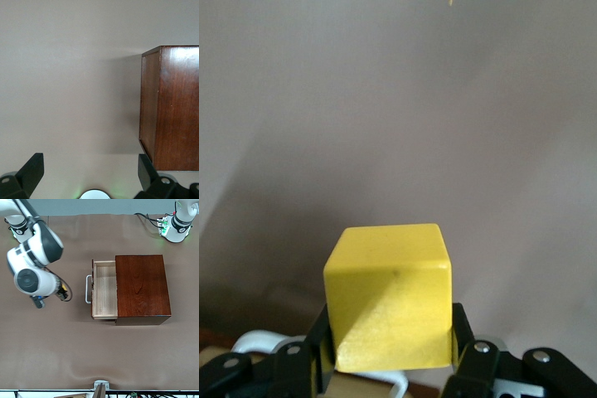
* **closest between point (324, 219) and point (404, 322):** Point (404, 322)
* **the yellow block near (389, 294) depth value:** 5.0 in
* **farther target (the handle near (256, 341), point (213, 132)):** Point (213, 132)
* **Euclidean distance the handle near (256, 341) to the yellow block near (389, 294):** 7.5 in
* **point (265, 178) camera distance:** 14.4 in
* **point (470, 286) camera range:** 19.1 in
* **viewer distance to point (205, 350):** 10.5 in
